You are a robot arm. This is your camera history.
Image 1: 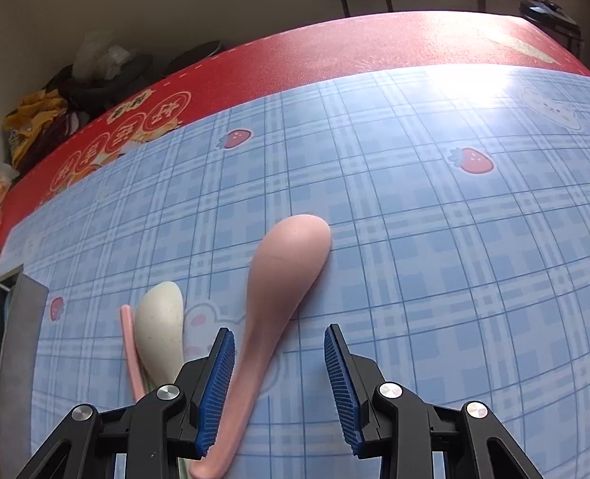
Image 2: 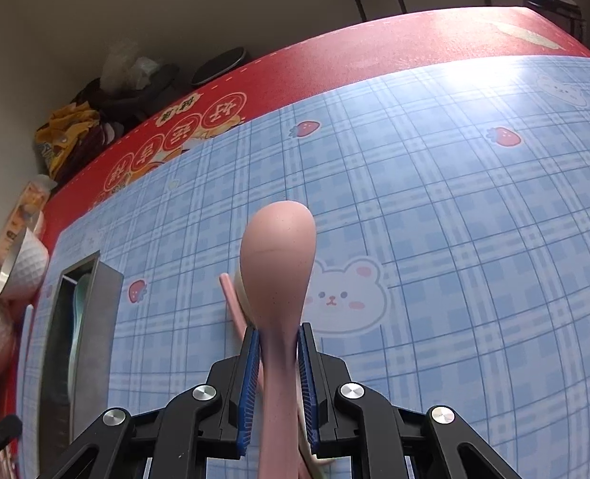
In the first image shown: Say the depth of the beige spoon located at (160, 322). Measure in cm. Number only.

14.0

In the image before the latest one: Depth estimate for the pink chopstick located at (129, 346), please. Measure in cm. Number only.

13.9

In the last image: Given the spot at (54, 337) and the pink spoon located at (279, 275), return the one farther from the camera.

spot at (54, 337)

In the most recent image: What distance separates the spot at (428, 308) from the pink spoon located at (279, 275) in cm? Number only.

8.8

